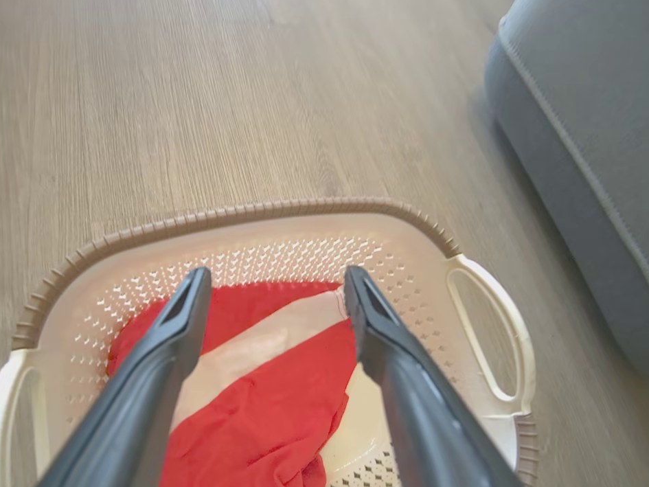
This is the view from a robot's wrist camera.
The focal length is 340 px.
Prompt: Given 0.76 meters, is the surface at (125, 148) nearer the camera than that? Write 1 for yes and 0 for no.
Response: 1

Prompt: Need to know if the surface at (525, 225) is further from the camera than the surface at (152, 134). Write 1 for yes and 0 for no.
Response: 1

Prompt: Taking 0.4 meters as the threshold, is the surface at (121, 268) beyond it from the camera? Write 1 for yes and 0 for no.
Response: 0

